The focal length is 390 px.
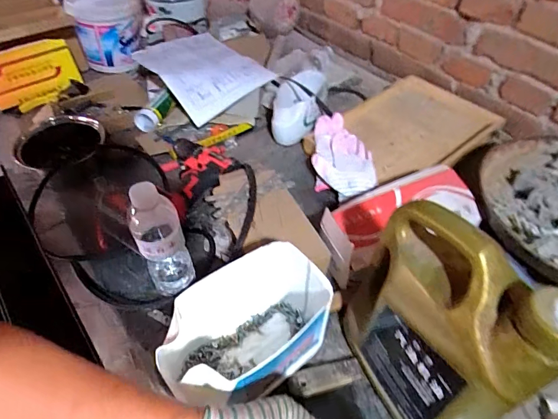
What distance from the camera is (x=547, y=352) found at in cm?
28.0

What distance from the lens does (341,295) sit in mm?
579

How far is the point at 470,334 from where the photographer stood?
317 mm

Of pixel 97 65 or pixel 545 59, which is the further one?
pixel 97 65

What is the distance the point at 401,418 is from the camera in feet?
1.458

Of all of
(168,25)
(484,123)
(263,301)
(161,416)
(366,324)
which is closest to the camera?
(161,416)

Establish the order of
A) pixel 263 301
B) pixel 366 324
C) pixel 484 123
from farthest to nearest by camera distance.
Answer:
pixel 484 123, pixel 263 301, pixel 366 324

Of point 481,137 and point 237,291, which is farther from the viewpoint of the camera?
point 481,137

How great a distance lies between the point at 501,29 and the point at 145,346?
87.8 centimetres

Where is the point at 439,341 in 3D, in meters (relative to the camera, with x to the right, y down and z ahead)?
(0.148, 0.122, 0.355)

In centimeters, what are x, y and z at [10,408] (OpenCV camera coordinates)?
(-18.8, 14.0, 27.1)

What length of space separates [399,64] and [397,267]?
2.494 ft

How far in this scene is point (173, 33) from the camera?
105.9 cm

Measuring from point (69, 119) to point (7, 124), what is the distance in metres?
1.483

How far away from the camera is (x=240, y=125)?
846mm

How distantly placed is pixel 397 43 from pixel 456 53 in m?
0.152

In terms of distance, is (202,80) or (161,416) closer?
(161,416)

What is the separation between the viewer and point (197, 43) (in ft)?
2.977

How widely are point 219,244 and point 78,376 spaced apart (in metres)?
0.369

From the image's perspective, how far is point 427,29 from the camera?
2.927 ft

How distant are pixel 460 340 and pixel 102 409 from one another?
0.293 m

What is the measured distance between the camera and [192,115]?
784 mm

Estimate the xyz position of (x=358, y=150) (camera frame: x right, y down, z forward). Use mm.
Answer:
(160, -117, 771)
